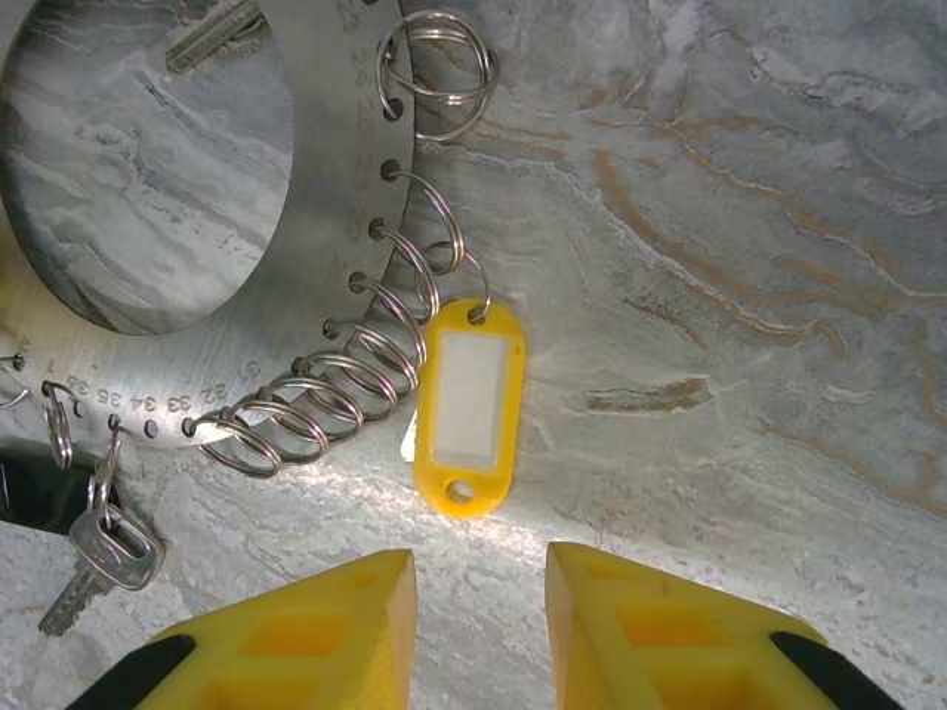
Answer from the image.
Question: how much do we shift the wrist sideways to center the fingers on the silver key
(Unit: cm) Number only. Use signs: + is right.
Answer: -10.2

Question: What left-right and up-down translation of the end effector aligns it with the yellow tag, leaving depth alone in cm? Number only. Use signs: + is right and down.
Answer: (-0.2, -0.8)

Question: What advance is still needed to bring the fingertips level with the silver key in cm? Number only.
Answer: 4.7

